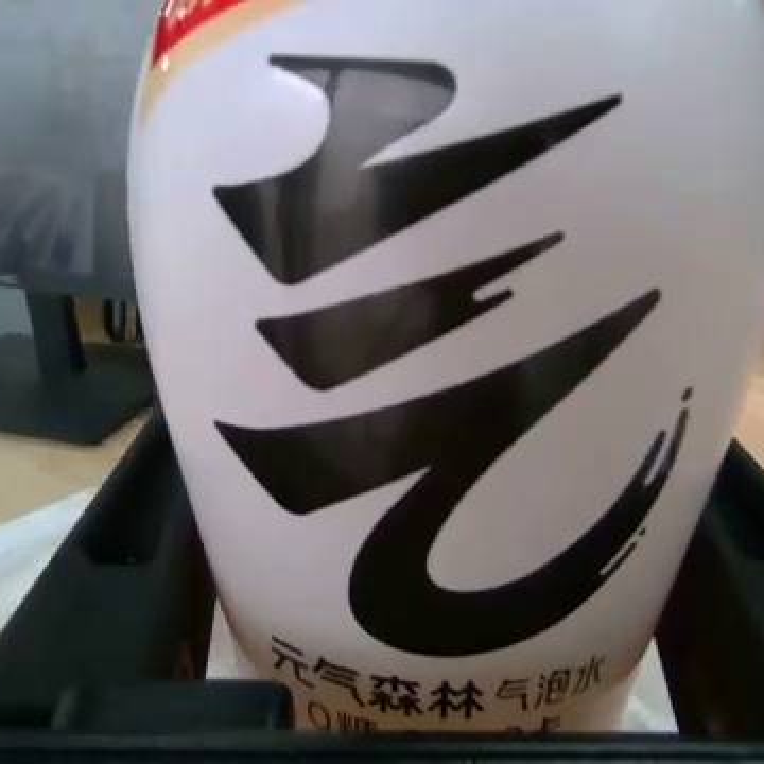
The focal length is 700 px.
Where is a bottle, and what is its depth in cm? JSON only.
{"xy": [459, 361], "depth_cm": 5.8}
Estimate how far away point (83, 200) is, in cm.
53.8
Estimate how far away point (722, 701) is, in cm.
7.8
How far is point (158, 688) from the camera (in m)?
0.063
